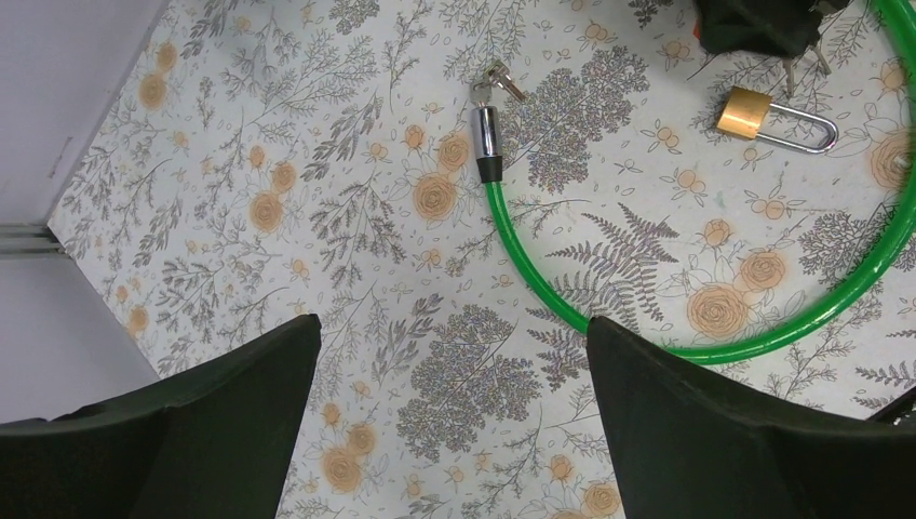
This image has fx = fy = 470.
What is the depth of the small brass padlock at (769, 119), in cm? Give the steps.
True size: about 7.5 cm
Opposite edges: (724, 108), (837, 138)
Size in pixels = sqrt((837 - 724)^2 + (138 - 108)^2) = 117 px
Distance = focal length * true size / size in pixels = 470 * 7.5 / 117 = 30.1 cm
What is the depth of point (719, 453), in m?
0.074
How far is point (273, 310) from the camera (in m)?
0.468
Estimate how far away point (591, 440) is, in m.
0.371
